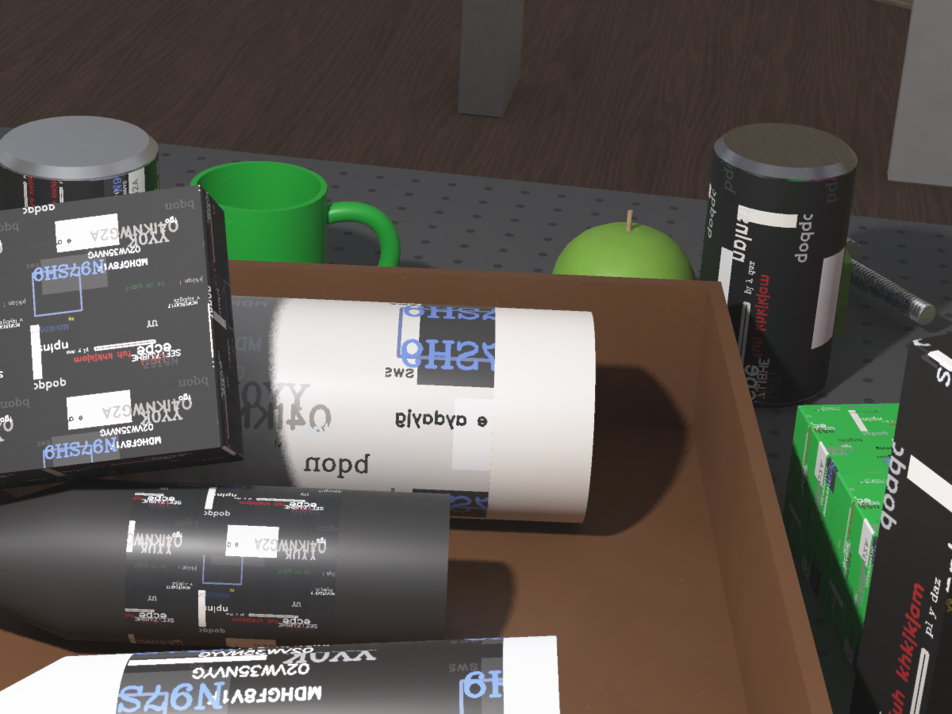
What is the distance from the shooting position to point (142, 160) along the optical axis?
904mm

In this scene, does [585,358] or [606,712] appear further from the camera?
[585,358]

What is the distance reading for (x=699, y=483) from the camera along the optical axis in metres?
0.877

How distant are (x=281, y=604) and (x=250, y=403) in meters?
0.101

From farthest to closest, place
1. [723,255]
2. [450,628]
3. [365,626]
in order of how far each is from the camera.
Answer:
[723,255]
[450,628]
[365,626]

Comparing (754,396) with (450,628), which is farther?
(754,396)

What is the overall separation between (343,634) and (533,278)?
22.5 centimetres

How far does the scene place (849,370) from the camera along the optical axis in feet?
3.247

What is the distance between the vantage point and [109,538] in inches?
28.22

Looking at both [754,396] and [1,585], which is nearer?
[1,585]

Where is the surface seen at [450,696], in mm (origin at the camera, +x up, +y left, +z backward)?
(-92, 7, -546)

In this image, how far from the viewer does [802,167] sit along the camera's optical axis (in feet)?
2.938

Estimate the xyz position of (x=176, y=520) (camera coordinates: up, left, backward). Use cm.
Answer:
(-5.9, 10.8, -72.1)

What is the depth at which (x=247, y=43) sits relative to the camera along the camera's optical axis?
347.7cm

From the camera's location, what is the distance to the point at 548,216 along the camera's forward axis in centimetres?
114.7

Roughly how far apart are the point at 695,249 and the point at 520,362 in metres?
0.343

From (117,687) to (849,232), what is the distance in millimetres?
690

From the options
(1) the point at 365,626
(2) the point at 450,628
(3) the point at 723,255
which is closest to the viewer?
(1) the point at 365,626

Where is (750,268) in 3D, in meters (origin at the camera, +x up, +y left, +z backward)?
(0.041, -0.125, -0.917)

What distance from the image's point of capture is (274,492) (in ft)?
2.416

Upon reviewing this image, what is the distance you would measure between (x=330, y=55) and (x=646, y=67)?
1.788 ft

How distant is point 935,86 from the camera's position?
2.952 metres

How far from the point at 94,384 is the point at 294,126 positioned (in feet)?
7.990
